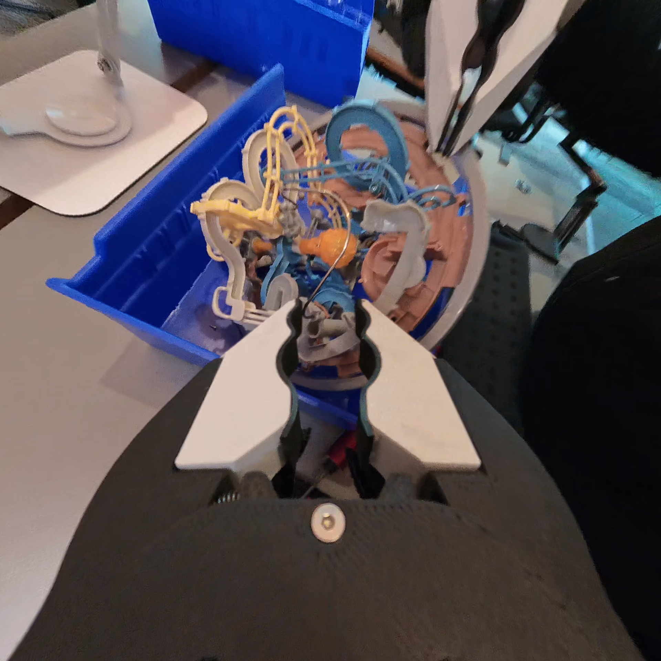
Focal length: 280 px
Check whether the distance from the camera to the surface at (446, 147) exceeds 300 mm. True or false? false
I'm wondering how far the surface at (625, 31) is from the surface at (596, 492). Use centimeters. around 35.8 cm
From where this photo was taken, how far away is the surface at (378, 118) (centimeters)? around 16.6 cm
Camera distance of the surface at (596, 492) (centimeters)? around 20.3 cm
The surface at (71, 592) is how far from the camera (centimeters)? around 4.5 cm
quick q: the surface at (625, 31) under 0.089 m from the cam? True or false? false
